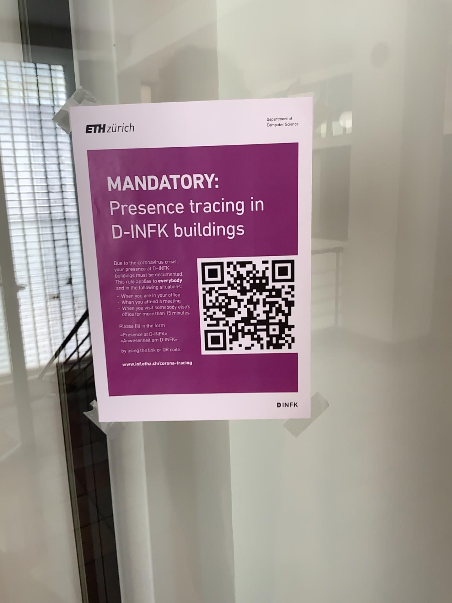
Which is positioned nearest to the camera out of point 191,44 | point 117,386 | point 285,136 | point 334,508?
point 285,136

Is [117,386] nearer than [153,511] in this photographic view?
Yes

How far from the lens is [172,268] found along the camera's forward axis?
0.47 m

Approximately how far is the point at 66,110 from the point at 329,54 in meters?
0.57

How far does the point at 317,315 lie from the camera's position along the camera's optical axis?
3.31 feet

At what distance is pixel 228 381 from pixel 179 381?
5 cm

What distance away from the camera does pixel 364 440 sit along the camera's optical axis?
39.4 inches

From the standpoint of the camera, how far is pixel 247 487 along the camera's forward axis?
120cm

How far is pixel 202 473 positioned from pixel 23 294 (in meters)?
0.57

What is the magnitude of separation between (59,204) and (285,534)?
870 millimetres

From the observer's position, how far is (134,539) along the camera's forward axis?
41.0 inches

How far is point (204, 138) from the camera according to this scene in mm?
440

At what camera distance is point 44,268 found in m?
1.04

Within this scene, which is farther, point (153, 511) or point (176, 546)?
point (176, 546)

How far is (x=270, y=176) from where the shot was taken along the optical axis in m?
0.45

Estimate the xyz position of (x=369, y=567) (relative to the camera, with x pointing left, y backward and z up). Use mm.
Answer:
(-300, -1047, -565)

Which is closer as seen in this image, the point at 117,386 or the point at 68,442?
the point at 117,386

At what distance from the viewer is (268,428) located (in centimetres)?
113

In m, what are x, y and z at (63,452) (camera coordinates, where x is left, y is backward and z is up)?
(0.33, -1.03, -0.32)

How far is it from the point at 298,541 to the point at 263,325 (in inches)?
33.7

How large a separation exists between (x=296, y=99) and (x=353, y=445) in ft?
2.45

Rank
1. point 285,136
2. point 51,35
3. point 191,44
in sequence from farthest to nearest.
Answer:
point 191,44 > point 51,35 > point 285,136

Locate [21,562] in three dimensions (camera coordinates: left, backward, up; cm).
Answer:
(56, -138, -73)
